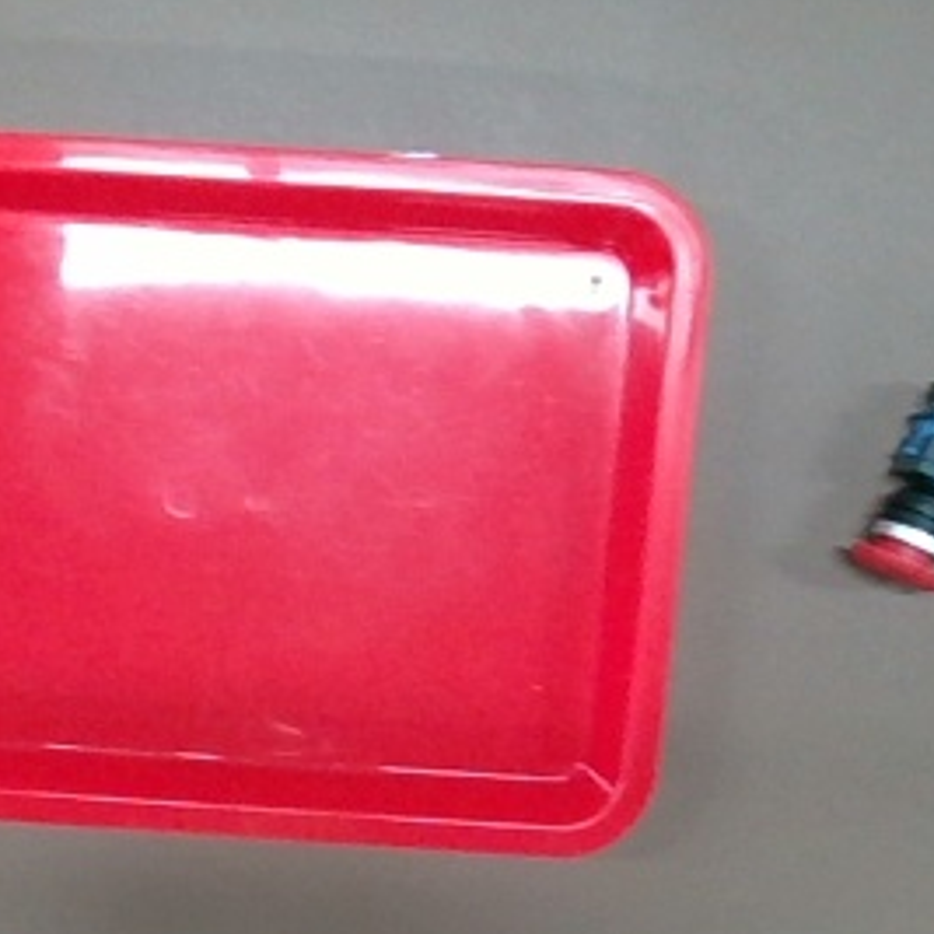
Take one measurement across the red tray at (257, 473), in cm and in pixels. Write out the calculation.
Actual span: about 26.0 cm
Edge pixels: (229, 830), (273, 152)
Apparent span = sqrt((273 - 229)^2 + (830 - 152)^2) = 679 px
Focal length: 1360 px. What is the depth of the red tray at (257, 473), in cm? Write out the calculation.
Distance = focal length * actual span / apparent span = 1360 * 26.0 / 679 = 52.1 cm
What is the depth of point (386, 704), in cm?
56.2
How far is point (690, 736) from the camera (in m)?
0.562
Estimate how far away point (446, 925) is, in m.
0.579
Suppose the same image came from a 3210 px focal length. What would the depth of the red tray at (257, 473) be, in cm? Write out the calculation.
Distance = focal length * actual span / apparent span = 3210 * 26.0 / 679 = 122.9 cm
